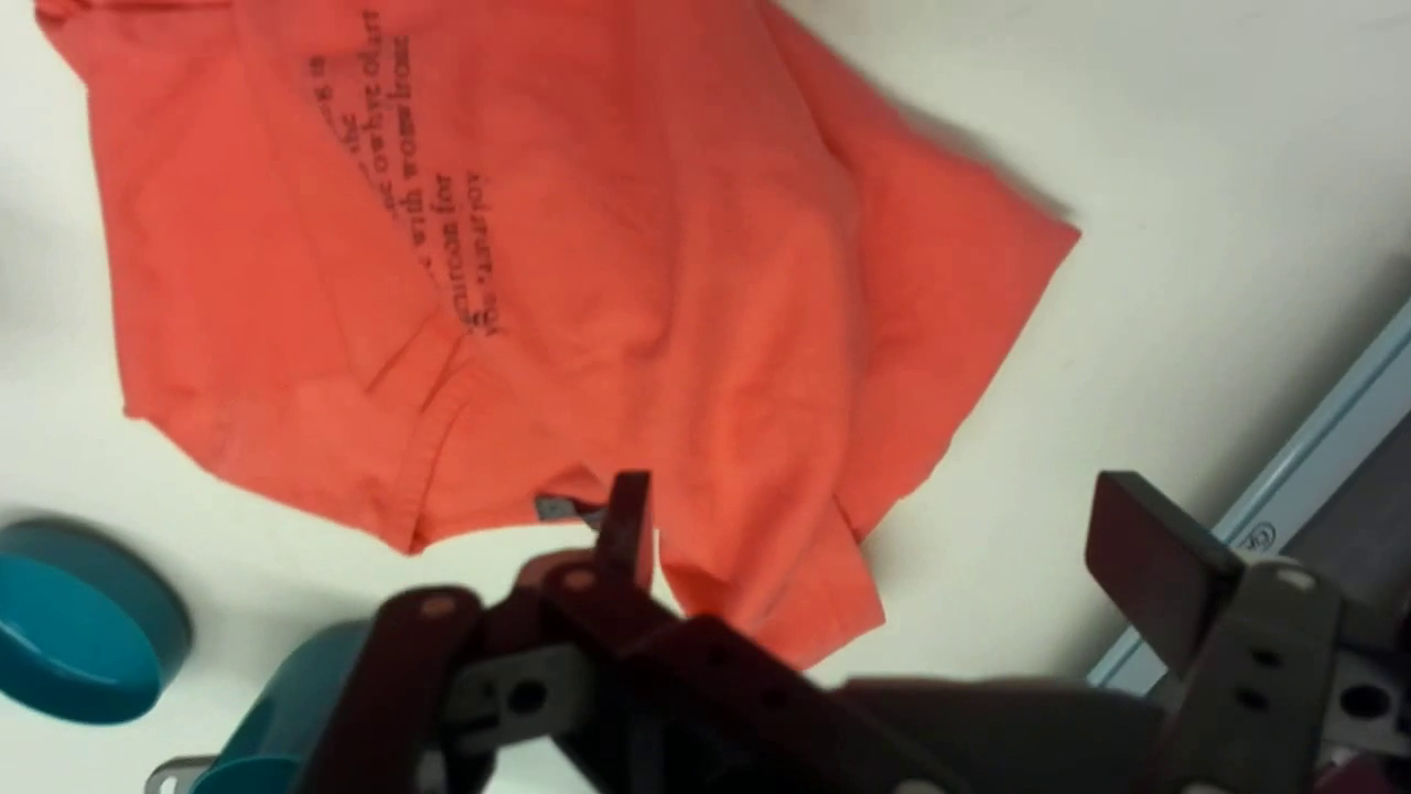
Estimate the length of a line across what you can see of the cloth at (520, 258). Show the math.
Real size: about 32.3 cm
Edge pixels: (92, 136), (981, 390)
Size in pixels = sqrt((981 - 92)^2 + (390 - 136)^2) = 925 px
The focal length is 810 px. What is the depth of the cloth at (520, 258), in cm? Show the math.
Depth = focal length * real size / size in pixels = 810 * 32.3 / 925 = 28.3 cm
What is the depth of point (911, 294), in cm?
26.9
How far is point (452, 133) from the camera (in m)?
0.262
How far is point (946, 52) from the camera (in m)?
0.259
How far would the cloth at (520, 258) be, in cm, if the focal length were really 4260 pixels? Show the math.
Depth = focal length * real size / size in pixels = 4260 * 32.3 / 925 = 148.8 cm
